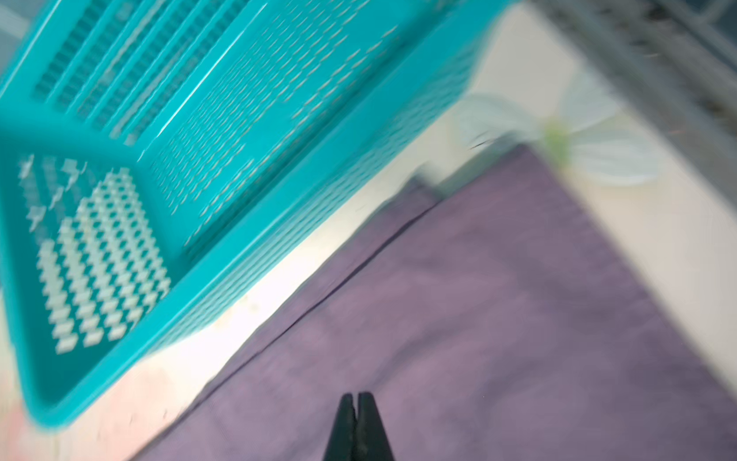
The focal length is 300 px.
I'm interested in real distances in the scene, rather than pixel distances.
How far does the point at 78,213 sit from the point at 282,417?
0.234 m

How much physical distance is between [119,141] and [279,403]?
11.20 inches

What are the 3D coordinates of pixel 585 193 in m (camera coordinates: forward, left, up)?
(0.179, -0.124, 0.020)

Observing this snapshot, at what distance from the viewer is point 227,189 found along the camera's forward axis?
27.0 cm

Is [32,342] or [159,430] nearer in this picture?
[32,342]

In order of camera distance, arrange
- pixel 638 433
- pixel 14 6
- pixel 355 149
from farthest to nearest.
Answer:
pixel 14 6
pixel 638 433
pixel 355 149

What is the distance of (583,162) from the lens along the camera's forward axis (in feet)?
0.594

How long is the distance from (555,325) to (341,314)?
5.21 inches

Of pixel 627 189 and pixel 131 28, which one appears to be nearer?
pixel 627 189

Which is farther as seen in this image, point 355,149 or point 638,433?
point 638,433

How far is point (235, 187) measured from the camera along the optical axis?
267 millimetres

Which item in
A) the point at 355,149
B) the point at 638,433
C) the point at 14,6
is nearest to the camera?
the point at 355,149

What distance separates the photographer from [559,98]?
19.0cm

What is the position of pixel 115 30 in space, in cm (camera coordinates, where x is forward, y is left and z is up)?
(23.4, 20.6, 15.3)

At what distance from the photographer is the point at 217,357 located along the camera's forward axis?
24.8 centimetres

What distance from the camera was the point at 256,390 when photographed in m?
0.231

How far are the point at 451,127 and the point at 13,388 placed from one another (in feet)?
1.912

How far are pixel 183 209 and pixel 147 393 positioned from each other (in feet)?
0.550

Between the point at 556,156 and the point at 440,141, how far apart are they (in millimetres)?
69

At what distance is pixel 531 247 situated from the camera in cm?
18.3

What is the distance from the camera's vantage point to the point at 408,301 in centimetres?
20.2

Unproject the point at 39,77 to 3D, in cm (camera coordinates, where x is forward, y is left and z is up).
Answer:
(22.8, 26.6, 11.6)

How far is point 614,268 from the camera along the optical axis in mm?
169
